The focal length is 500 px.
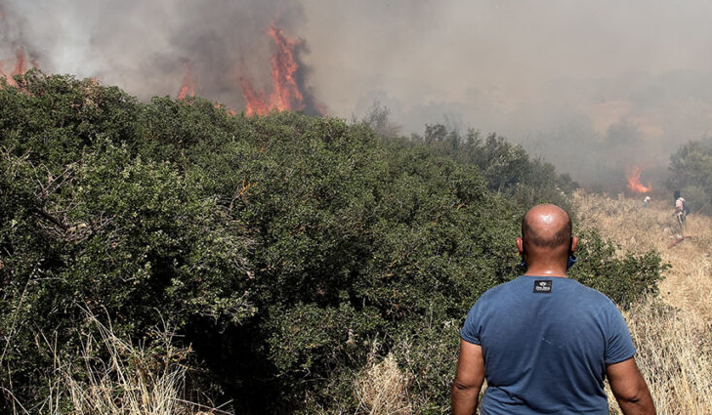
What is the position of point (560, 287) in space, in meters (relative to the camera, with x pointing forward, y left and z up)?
(2.25, -0.90, -0.36)

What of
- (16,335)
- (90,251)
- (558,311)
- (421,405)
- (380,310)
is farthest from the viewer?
(380,310)

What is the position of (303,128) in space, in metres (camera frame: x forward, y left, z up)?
(16.04, 1.70, 2.51)

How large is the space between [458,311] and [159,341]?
4031mm

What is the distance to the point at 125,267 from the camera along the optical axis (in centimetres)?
469

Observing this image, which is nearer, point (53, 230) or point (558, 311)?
point (558, 311)

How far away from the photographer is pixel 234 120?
50.0 ft

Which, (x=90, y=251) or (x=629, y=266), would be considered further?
(x=629, y=266)

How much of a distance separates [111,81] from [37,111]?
27.6 metres

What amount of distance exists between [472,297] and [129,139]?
24.0 ft

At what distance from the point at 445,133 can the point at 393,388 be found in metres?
29.1

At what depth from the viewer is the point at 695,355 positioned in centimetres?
540

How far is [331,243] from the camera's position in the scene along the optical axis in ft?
23.6

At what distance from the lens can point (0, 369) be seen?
3420mm

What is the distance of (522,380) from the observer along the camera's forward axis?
2.22 meters

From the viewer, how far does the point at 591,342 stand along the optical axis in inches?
85.4

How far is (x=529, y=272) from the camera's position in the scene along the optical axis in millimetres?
2379

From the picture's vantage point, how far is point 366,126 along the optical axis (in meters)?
17.1

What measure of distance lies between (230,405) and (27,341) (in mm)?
3339

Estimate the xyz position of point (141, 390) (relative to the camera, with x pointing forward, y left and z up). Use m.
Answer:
(3.95, 1.75, -1.48)

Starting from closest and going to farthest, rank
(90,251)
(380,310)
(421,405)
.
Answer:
(90,251)
(421,405)
(380,310)

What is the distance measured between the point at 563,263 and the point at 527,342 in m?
0.41
